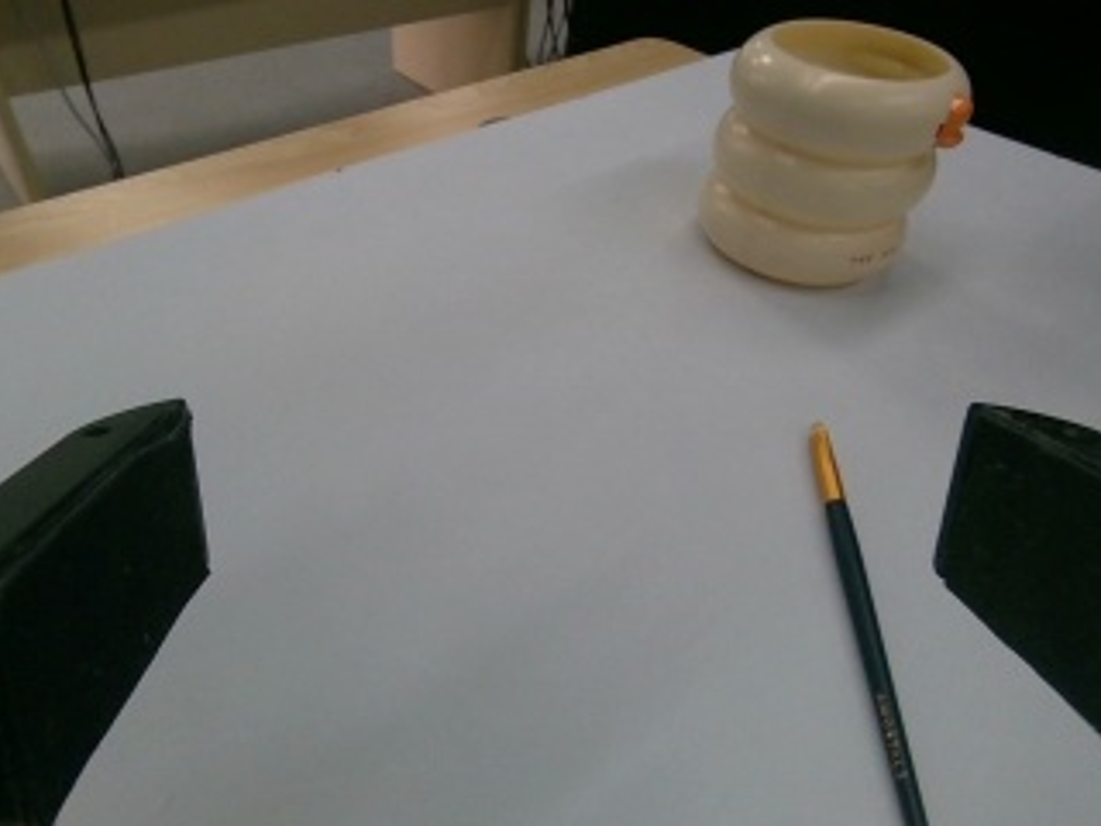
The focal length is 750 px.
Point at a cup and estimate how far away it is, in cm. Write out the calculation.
Position in the image: (834, 149)
Edge pixels: (717, 128), (935, 178)
Size in pixels = √((935 - 717)² + (178 - 128)²) = 224 px
Physical size ≈ 10.0 cm
Depth = focal length × physical size / size in pixels = 750 × 10.0 / 224 = 33.5 cm
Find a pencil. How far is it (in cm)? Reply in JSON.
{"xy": [858, 610], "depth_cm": 23.7}
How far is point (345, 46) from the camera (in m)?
2.423
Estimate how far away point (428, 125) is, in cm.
52.5
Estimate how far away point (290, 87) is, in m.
2.181
